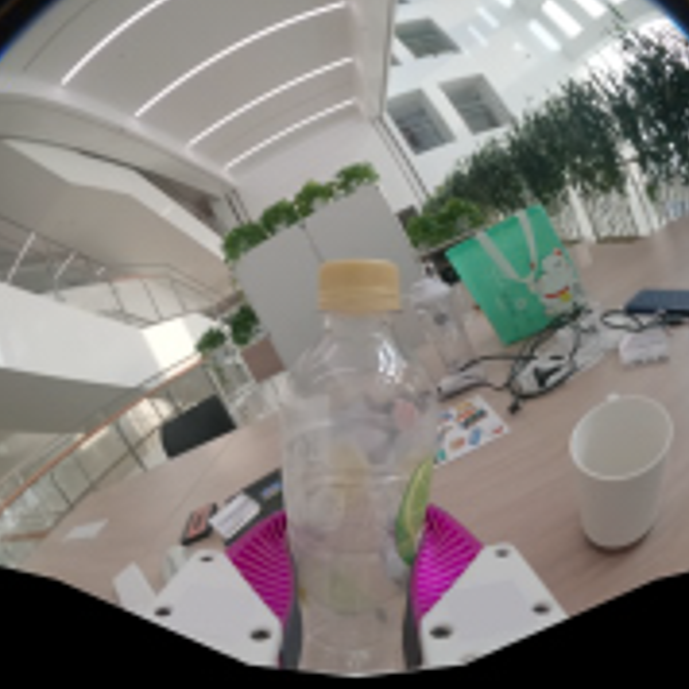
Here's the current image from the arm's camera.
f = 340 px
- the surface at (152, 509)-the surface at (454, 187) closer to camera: the surface at (152, 509)
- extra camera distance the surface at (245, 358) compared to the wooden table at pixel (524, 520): 10.1 ft
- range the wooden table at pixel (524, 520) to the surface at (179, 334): 18.1 ft
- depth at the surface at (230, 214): 28.0 ft
